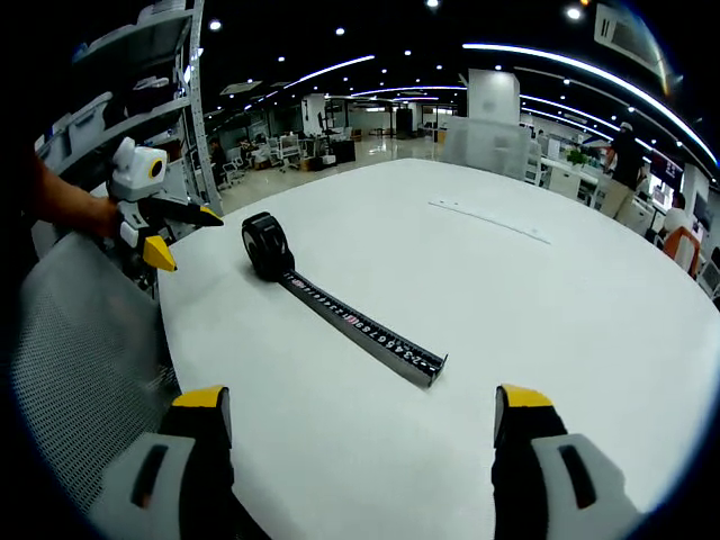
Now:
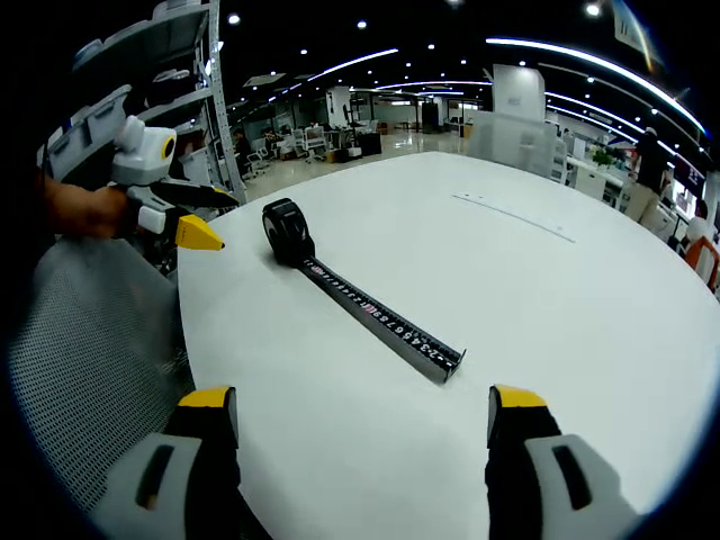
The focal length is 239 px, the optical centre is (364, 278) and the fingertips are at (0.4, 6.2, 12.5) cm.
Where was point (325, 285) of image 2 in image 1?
[307, 298]
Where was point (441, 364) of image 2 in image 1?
[425, 370]
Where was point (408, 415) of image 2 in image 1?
[396, 420]
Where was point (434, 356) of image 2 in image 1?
[418, 362]
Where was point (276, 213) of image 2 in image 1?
[255, 227]
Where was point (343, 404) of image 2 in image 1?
[331, 412]
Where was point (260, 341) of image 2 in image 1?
[244, 353]
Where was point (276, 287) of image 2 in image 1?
[257, 301]
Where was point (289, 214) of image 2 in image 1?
[269, 228]
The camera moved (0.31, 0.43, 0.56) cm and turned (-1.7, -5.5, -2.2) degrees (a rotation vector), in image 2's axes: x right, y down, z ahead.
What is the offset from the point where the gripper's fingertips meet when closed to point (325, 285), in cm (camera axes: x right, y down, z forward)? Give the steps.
Same point in image 1: (307, 298)
Lens distortion: small
With the camera's turn undone = (307, 298) rotated by (1.7, 5.5, 2.2) degrees = (330, 289)
Disparity in x = 330 - 325 = 5 px, too small to triangulate
Depth by eye ≈ 27.9 cm
Right of the camera = (x - centre x) · depth / focal length = (325 - 364) · 27.9 / 239 = -4.6 cm
Down from the camera = (y - centre y) · depth / focal length = (285 - 278) · 27.9 / 239 = 0.8 cm
From the fingertips = (right, down, depth) - fingertips = (-4.6, 0.8, 27.9) - (0.4, 6.2, 12.5) = (-5.0, -5.4, 15.4) cm
Between the fingers? no
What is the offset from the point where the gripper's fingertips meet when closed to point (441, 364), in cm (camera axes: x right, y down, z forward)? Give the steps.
Same point in image 1: (425, 370)
Lens distortion: small
With the camera's turn undone = (425, 370) rotated by (1.7, 5.5, 2.2) degrees = (446, 367)
Disparity in x = 446 - 441 = 5 px, too small to triangulate
Depth by eye ≈ 17.5 cm
Right of the camera ≈ 6.2 cm
Down from the camera ≈ 6.9 cm
From the fingertips = (right, down, depth) - fingertips = (6.2, 6.9, 17.5) - (0.4, 6.2, 12.5) = (5.8, 0.7, 5.0) cm
Between the fingers? no
